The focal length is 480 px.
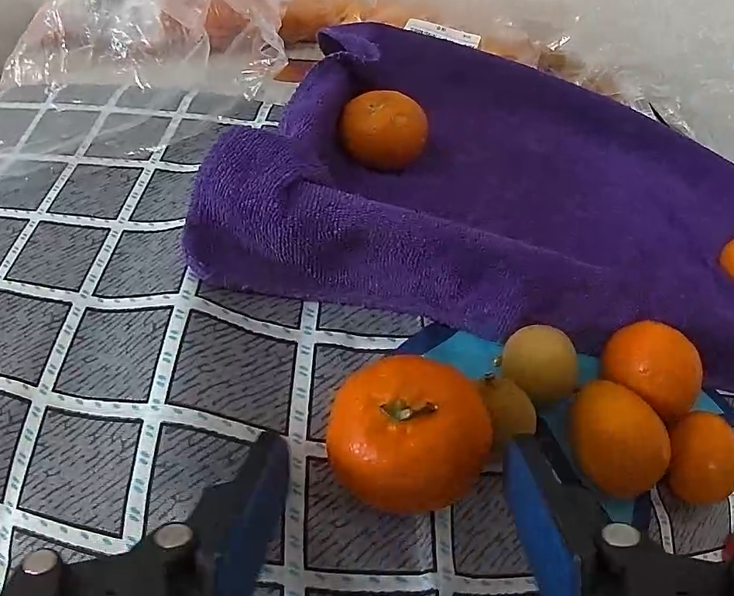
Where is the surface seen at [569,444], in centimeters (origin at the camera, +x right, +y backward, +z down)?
(6.6, -14.0, 4.8)

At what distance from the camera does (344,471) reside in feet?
0.351

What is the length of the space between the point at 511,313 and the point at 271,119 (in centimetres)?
15.2

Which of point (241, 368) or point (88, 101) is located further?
point (88, 101)

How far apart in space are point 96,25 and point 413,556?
306 mm

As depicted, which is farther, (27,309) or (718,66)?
(718,66)

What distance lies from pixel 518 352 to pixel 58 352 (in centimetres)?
14.8

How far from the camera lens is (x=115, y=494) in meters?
0.106

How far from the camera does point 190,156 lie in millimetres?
202

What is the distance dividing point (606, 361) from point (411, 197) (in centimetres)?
10.7

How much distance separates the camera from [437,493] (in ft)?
0.339

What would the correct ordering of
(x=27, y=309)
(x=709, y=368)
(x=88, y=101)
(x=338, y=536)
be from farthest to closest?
(x=88, y=101) → (x=709, y=368) → (x=27, y=309) → (x=338, y=536)

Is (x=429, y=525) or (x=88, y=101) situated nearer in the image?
(x=429, y=525)

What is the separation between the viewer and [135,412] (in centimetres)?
12.1

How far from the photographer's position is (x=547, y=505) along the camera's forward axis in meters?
0.080

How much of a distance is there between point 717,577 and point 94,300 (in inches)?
7.37

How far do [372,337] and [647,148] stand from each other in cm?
27.1

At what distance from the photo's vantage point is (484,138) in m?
0.259

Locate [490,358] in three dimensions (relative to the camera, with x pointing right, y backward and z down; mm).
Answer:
(43, -161, 21)

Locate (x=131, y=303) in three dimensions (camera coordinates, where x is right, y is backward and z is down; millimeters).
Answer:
(-80, -147, 1)

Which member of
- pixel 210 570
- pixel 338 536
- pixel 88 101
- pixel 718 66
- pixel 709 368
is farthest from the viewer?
pixel 718 66

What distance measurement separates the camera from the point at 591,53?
0.332 m

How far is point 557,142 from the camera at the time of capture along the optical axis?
0.920ft
